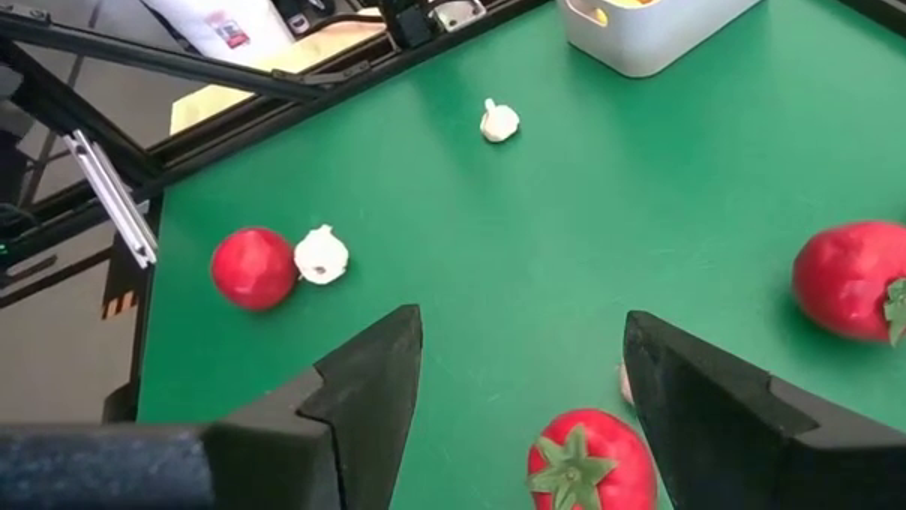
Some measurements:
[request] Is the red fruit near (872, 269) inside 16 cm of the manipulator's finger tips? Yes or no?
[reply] no
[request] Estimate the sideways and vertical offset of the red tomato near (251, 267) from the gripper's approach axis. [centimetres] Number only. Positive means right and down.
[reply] [-19.9, 10.2]
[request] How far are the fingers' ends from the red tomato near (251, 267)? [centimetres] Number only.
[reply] 34.8
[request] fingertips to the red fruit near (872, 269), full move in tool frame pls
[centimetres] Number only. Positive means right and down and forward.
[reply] [19.1, 4.4, 13.3]
